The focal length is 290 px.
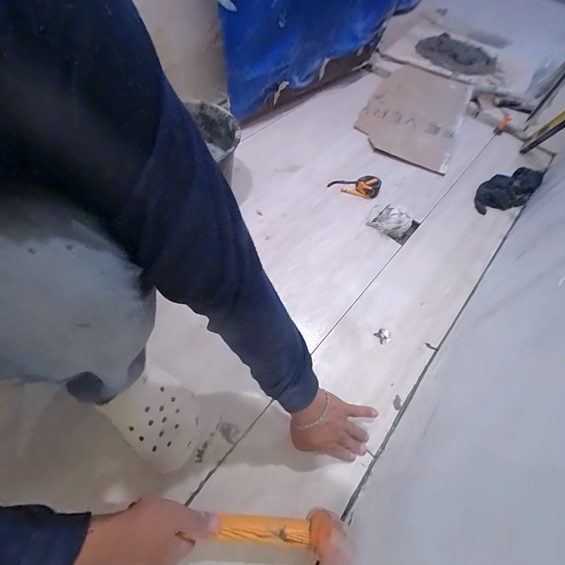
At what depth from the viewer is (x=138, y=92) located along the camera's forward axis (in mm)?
174

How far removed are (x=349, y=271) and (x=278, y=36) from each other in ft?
2.304

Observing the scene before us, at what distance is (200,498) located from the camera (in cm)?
46.3

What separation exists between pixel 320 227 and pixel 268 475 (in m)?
0.592

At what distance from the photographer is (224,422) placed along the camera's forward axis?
1.721 ft

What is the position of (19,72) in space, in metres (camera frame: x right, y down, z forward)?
(-0.156, -0.124, 0.172)

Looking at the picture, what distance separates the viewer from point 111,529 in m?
0.341

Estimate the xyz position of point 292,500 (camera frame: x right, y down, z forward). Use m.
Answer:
(0.017, 0.358, 0.476)

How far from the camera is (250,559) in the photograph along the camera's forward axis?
1.422 ft

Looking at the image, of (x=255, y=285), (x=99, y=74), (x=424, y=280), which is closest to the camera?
(x=99, y=74)

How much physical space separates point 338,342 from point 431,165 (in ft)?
2.357

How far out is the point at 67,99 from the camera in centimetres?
18.2

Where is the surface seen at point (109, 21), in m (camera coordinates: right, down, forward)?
(-0.089, -0.135, 0.150)

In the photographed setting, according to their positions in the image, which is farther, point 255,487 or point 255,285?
point 255,487

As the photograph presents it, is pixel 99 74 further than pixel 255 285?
No

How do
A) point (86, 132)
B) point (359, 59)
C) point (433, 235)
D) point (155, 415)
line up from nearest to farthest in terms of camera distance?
point (86, 132), point (155, 415), point (433, 235), point (359, 59)

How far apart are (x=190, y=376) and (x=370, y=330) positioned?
0.386m

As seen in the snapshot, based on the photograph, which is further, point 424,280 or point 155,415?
point 424,280

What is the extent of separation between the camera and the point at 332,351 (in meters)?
0.608

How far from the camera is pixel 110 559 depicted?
32.8 centimetres

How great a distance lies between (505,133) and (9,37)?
1410 millimetres

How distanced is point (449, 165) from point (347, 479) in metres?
0.968

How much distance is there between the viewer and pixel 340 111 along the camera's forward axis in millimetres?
1100
